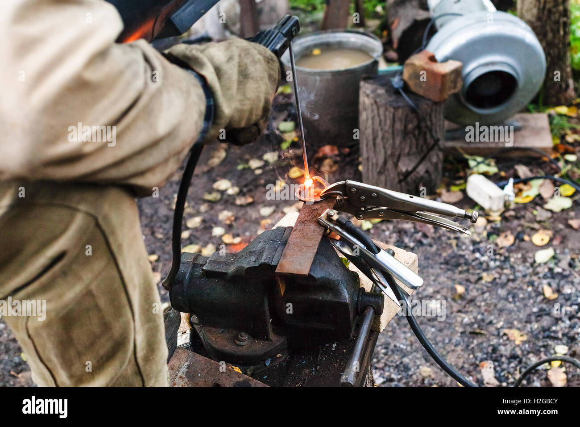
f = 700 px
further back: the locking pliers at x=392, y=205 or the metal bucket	the metal bucket
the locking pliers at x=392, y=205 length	0.8 feet
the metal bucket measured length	1.2 feet
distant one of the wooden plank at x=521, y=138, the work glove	the wooden plank
